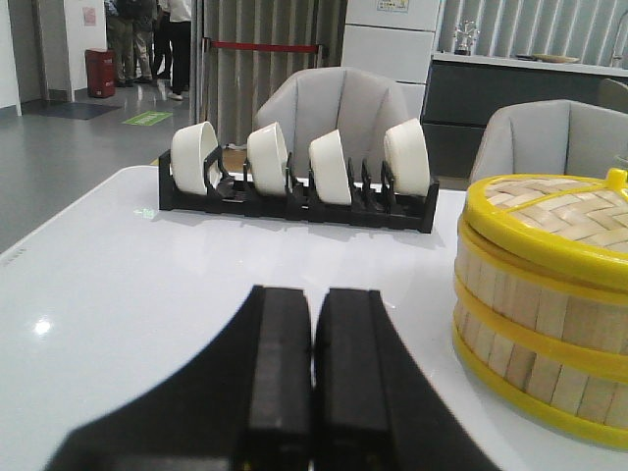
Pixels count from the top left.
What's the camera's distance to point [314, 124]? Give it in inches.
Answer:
61.0 in.
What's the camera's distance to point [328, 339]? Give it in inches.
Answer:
3.9 in.
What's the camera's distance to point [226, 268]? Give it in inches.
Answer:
22.1 in.
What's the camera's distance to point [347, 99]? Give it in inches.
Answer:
60.7 in.
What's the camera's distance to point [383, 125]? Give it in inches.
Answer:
57.7 in.
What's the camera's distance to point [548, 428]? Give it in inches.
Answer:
14.4 in.
